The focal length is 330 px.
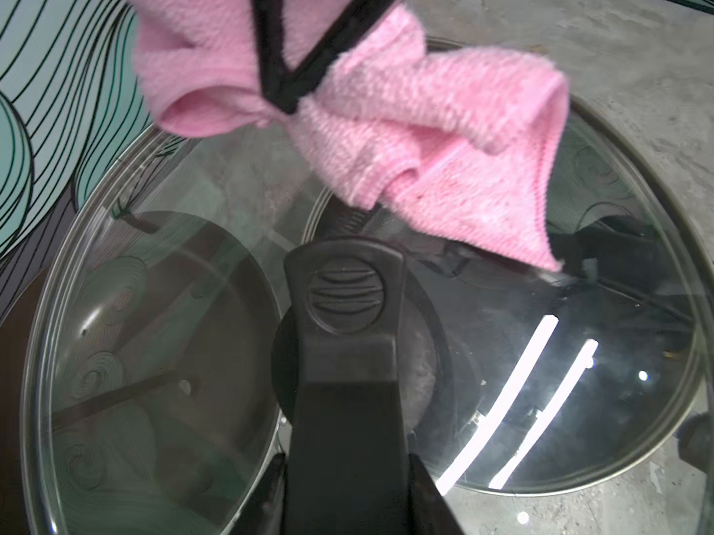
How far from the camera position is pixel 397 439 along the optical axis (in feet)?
0.27

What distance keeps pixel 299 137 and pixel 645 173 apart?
158 millimetres

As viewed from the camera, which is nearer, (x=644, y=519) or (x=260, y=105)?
(x=260, y=105)

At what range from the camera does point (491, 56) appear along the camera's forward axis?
3.75 inches

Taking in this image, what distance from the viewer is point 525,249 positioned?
0.462 feet

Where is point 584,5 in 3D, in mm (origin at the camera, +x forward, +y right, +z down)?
(453, 298, -322)

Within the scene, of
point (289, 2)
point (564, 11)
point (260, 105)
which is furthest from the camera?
point (564, 11)

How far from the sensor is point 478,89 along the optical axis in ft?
0.31

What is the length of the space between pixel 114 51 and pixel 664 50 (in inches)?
25.71

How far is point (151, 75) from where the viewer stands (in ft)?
0.39

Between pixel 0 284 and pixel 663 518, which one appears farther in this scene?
pixel 0 284

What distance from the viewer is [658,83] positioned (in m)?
0.40

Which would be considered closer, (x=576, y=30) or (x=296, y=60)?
(x=296, y=60)

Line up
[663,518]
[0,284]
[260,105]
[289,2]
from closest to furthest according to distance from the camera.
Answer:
[289,2]
[260,105]
[663,518]
[0,284]

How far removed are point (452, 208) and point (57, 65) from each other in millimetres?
454

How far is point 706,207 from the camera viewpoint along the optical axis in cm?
35.0

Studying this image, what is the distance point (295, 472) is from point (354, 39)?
0.374ft

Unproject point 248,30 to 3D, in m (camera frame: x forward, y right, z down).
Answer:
(0.110, -0.036, -0.073)

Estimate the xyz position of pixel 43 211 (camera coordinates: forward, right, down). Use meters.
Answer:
(0.397, -0.390, -0.065)

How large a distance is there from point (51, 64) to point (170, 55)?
1.199 feet

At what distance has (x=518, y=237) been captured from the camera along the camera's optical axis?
0.454 ft

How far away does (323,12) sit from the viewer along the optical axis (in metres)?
0.10

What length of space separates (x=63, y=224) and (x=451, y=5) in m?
0.60
